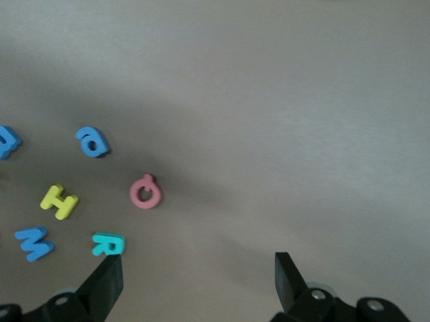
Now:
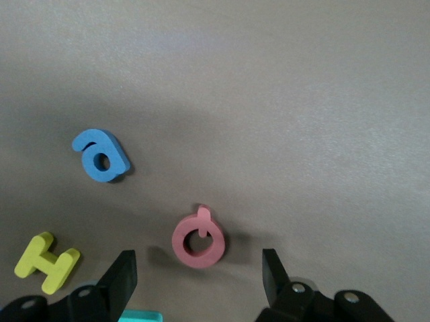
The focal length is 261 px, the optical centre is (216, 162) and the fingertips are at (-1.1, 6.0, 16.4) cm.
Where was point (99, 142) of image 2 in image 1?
[91, 134]
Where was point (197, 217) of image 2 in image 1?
[144, 180]
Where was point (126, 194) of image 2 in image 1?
[105, 164]
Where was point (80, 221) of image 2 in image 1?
[78, 178]
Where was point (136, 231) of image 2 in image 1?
[110, 186]
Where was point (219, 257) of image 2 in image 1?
[157, 203]
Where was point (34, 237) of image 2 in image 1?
[52, 186]
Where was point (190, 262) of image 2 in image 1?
[140, 205]
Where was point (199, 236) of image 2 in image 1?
[145, 190]
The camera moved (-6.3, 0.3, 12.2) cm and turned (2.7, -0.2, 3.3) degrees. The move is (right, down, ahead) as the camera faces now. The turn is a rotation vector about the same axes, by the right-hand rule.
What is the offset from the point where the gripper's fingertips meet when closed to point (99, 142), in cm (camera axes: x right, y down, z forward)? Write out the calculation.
Match in image 1: (91, 134)
Lens distortion: small
Without the rotation = (91, 134) rotated by (-2.7, 0.2, -3.3) degrees = (91, 154)
Disparity in y = 154 - 142 = 12 px
Pixels from centre = 154 - 162 = -8 px
Depth = (focal length × move down - pixels from centre × move ahead) / disparity = (261 × 0.3 - (-8) × 12.2) / 12 = (78.3 - (-97.6)) / 12 = 175.9 / 12 = 14.7 cm
Right of the camera = (x - centre x) × depth / focal length = (99 - 216) × 14.7 / 261 = -6.6 cm
Down from the camera = (y - centre y) × depth / focal length = (142 - 162) × 14.7 / 261 = -1.1 cm
From the fingertips = (right, down, depth) - fingertips = (-6.6, -1.1, 14.7) - (-1.1, 6.0, 16.4) = (-5.5, -7.1, -1.7) cm
Between the fingers? no
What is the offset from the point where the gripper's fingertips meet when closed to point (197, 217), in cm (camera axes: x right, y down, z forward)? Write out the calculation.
Match in image 1: (144, 180)
Lens distortion: small
Without the rotation = (144, 180) rotated by (-2.7, 0.2, -3.3) degrees = (146, 196)
Disparity in x = 146 - 197 = -51 px
Pixels from centre = 146 - 216 = -70 px
Depth = (focal length × move right - pixels from centre × move ahead) / disparity = (261 × (-6.3) - (-70) × 12.2) / (-51) = (-1644.3 - (-854)) / (-51) = -790.3 / (-51) = 15.5 cm
Right of the camera = (x - centre x) × depth / focal length = (197 - 216) × 15.5 / 261 = -1.1 cm
Down from the camera = (y - centre y) × depth / focal length = (217 - 162) × 15.5 / 261 = 3.3 cm
From the fingertips = (right, down, depth) - fingertips = (-1.1, 3.3, 15.5) - (-1.1, 6.0, 16.4) = (0.0, -2.7, -0.9) cm
Between the fingers? no
